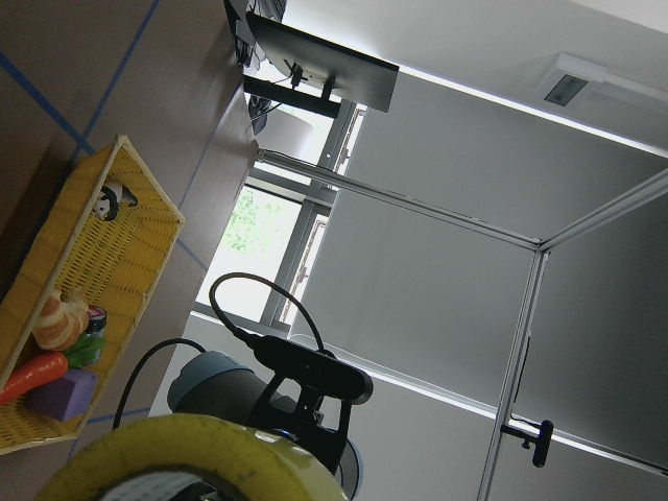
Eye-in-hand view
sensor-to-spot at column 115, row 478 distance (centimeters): 14.9
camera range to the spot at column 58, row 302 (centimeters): 61.8
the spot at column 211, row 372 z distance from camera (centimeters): 43.3
